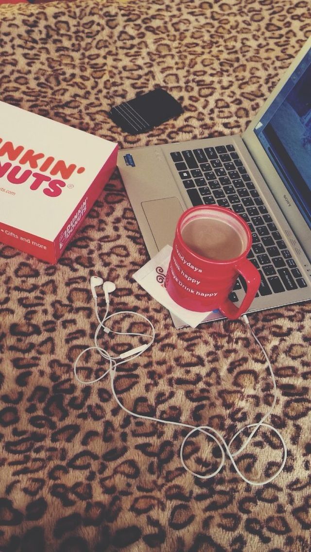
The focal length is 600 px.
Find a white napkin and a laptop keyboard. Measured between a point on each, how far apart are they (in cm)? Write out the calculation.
White napkin: at (158, 290), depth ≈ 71.3 cm
Laptop keyboard: at (245, 201), depth ≈ 78.6 cm
Difference across the image ≈ 16.2 cm
Depth difference = 78.6 - 71.3 = 7.3 cm
Distance = sqrt(difference across the image^2 + depth difference^2) = sqrt(16.2^2 + 7.3^2) = 17.8 cm
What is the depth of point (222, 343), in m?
0.699
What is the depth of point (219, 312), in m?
0.705
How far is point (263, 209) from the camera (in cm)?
78.3
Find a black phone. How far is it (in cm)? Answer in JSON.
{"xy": [145, 112], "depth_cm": 86.1}
